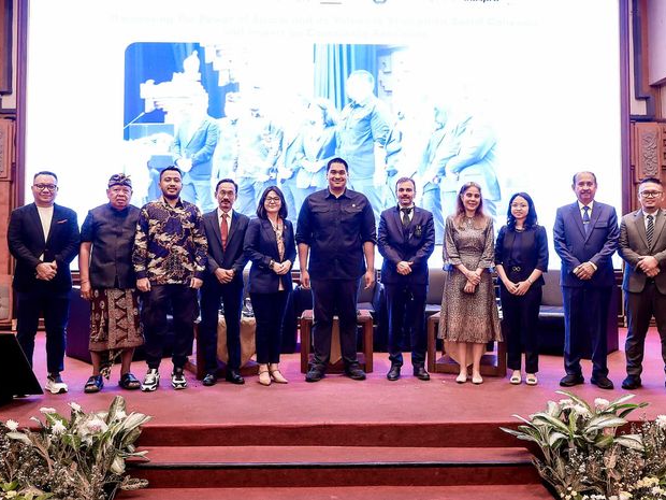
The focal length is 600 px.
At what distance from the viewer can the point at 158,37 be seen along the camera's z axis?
6354 mm

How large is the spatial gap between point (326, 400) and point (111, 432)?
1252 millimetres

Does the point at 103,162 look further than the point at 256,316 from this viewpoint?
Yes

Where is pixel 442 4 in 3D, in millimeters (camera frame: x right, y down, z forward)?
(1164, -2613, 6429)

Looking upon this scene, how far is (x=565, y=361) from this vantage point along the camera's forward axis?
3.94 m

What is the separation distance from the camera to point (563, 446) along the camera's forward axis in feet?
9.24

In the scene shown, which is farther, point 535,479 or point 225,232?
point 225,232

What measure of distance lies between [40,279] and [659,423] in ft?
11.7

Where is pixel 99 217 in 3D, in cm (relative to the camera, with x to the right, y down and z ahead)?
(-150, -21, 390)

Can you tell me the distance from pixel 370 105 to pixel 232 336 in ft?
10.9

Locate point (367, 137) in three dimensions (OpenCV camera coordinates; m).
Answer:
(0.37, -1.20, 6.40)

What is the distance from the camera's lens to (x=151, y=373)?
3916 mm

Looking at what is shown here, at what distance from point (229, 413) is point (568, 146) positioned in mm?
4889

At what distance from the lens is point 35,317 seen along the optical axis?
3.90m

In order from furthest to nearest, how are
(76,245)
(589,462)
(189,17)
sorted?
(189,17) → (76,245) → (589,462)

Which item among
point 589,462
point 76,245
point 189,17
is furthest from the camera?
point 189,17

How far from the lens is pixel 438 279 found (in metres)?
6.02

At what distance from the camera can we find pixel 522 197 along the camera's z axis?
3994mm

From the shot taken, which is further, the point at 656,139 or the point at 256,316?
the point at 656,139

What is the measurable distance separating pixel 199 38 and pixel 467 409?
4.84 meters

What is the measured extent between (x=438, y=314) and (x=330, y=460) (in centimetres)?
187

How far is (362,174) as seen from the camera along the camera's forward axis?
6.41 metres

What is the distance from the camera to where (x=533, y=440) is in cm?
289
